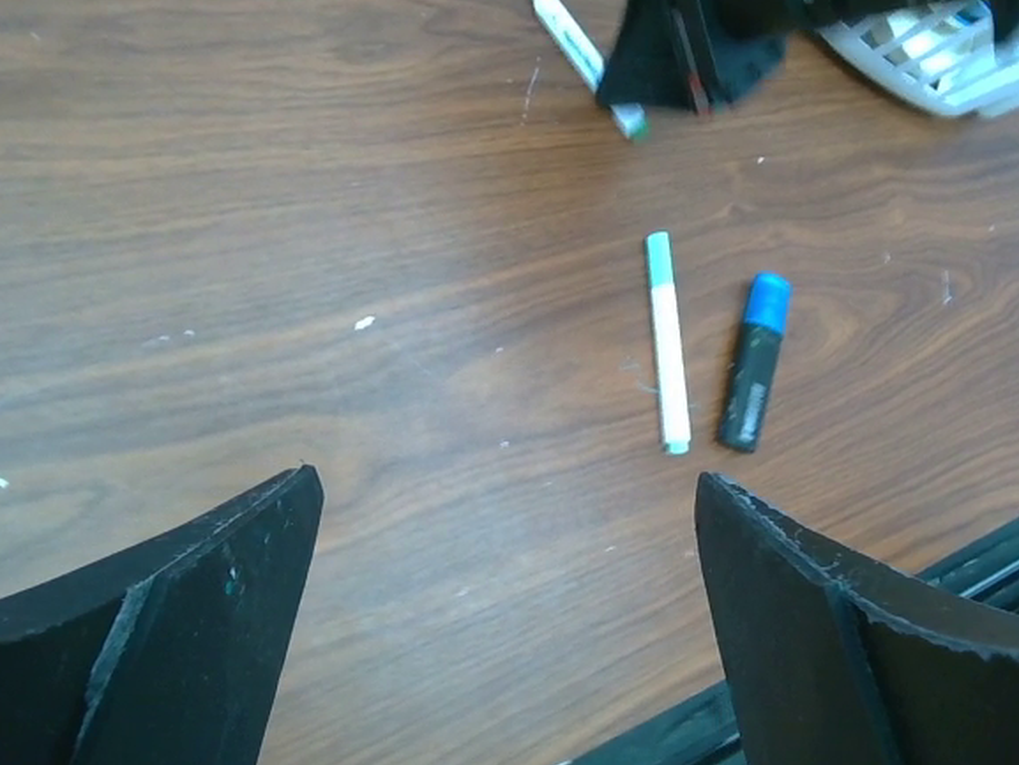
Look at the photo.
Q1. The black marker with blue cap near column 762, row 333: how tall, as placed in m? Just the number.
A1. 0.017

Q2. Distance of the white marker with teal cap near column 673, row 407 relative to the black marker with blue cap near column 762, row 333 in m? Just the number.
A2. 0.073

